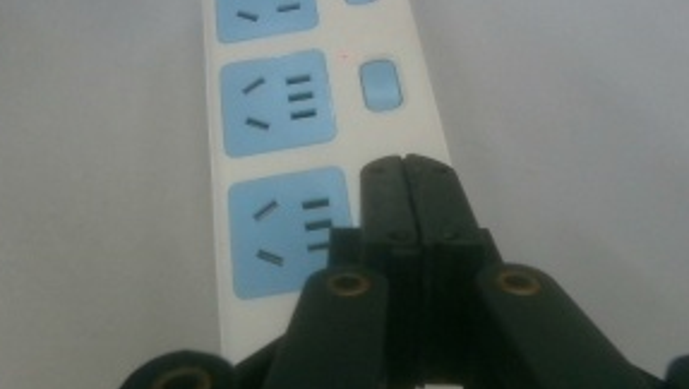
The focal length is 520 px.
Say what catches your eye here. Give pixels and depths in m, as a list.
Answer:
- strip (313, 152): 0.155 m

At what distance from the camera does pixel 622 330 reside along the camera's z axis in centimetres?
15.9

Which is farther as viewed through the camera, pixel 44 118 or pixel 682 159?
pixel 44 118

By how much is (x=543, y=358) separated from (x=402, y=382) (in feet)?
0.099

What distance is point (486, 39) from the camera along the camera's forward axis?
19.8cm

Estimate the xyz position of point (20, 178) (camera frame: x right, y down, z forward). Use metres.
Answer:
(-0.118, -0.006, 0.192)

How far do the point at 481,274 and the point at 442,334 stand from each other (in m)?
0.013

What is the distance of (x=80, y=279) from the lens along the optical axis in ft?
0.584

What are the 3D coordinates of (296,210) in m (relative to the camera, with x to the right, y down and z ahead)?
(-0.014, 0.004, 0.149)

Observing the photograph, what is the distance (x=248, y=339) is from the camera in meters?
0.138

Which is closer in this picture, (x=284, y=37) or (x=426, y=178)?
(x=426, y=178)

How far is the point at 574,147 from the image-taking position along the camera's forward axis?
0.180 metres

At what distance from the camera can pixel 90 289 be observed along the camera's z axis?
177 mm

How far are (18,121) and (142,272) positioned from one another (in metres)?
0.083

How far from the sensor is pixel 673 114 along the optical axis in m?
0.182

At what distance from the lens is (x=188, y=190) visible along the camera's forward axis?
0.186m

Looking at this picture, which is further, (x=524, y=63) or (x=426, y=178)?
(x=524, y=63)

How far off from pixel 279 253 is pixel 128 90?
0.104m
